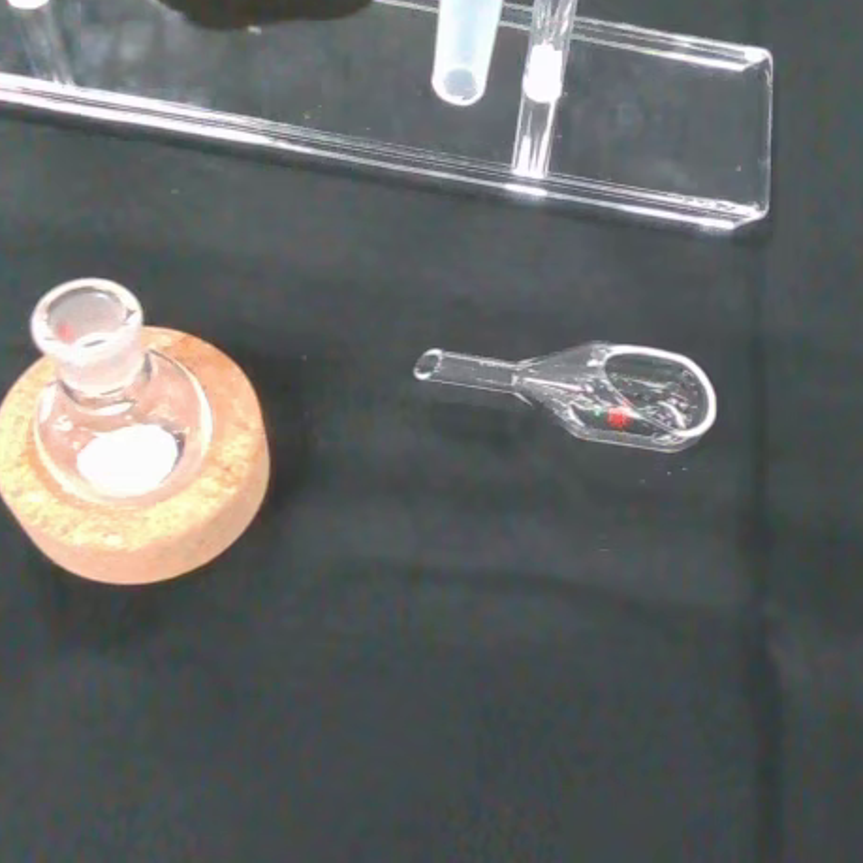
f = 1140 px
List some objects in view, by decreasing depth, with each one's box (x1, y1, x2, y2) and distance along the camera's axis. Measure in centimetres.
1. glass weighing funnel: [414, 342, 716, 453]; 41.4 cm
2. round-bottom glass flask: [30, 278, 212, 504]; 34.2 cm

